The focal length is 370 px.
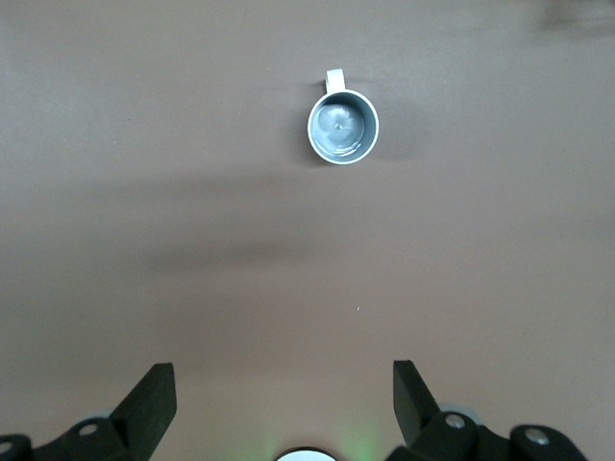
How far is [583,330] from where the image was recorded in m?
0.59

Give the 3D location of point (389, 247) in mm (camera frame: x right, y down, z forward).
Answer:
(121, 23, 566)

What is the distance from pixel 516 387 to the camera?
627 mm

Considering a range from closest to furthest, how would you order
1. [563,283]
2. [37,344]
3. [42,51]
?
[42,51], [563,283], [37,344]

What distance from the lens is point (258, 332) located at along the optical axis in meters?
0.61

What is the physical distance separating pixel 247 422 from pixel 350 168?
1.575ft

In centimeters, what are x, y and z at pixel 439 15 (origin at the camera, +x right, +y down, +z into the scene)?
(16.8, -28.1, 47.9)

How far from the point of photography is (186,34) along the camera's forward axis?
49.3 centimetres

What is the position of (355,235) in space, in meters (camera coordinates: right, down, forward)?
(0.068, 0.006, 0.562)

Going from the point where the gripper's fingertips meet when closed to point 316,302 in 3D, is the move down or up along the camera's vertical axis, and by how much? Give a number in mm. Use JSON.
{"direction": "down", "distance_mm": 52}

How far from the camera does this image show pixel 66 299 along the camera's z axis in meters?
0.60

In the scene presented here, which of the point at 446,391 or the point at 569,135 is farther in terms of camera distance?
the point at 446,391

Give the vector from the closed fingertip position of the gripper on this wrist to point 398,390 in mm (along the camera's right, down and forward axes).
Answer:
(45, 1, -22)

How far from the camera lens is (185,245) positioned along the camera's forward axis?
574 millimetres

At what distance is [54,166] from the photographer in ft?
1.78

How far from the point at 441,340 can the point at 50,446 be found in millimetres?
590

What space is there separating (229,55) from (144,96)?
132mm

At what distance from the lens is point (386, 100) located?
0.51 meters

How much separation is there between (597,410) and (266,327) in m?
0.59

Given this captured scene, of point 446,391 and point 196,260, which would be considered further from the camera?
point 446,391

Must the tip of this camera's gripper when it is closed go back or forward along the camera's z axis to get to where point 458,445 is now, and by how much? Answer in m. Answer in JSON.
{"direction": "back", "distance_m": 0.069}

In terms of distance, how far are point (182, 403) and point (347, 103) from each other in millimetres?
572

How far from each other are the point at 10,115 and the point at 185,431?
0.58 metres

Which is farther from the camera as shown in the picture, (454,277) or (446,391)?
(446,391)

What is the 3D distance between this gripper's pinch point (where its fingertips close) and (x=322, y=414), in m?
0.56

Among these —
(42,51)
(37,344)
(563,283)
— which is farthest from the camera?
(37,344)

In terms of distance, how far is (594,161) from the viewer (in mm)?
523
